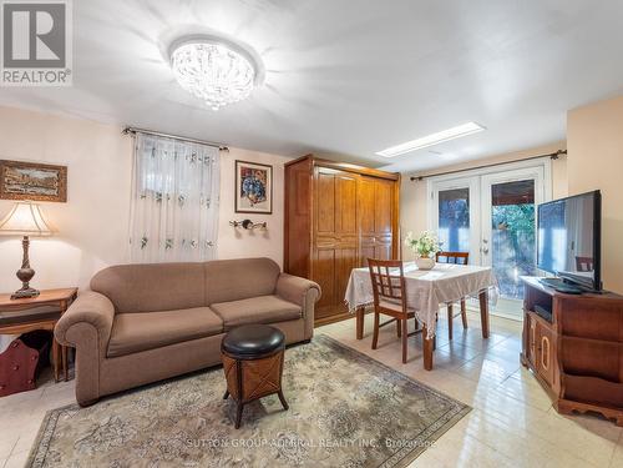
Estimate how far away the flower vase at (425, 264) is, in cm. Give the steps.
Opposite edges: (415, 262), (435, 263)
Physical size ≈ 23.3 cm
Apparent size = √((435 − 415)² + (263 − 262)²) = 20 px
Focal length ≈ 260 px
Distance = focal length × physical size ÷ apparent size = 260 × 23.3 ÷ 20 = 302.9 cm
